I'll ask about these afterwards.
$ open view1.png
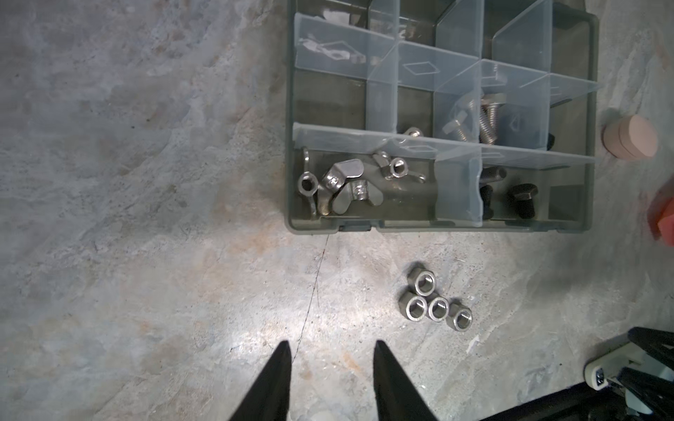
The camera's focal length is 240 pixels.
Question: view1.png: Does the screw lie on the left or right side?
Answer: right

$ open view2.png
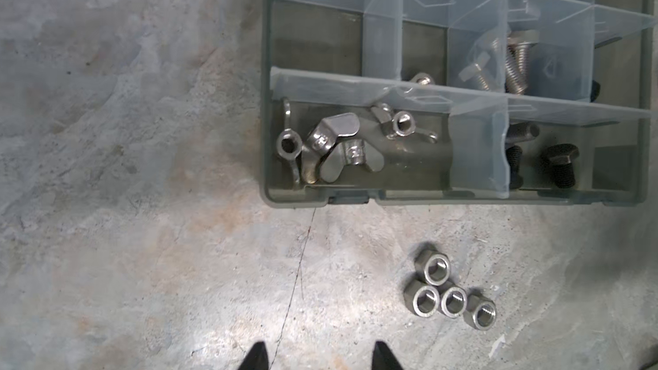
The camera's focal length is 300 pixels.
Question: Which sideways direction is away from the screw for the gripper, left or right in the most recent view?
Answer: left

